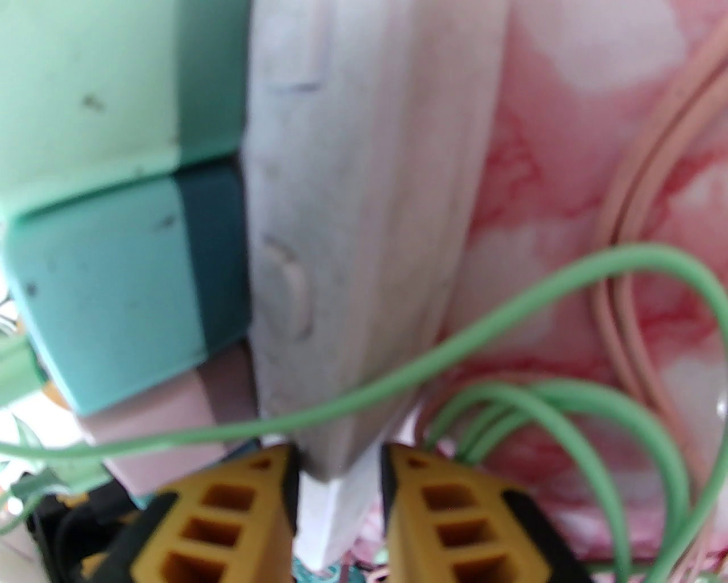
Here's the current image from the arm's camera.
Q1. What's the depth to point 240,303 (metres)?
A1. 0.074 metres.

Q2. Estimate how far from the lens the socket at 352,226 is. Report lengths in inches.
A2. 1.9 inches.

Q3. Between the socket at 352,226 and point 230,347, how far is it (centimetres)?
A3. 4.6 centimetres.

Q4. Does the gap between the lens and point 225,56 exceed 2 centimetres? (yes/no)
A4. Yes.

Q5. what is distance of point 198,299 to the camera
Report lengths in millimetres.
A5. 64 millimetres.

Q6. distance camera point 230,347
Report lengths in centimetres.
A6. 7.9 centimetres.

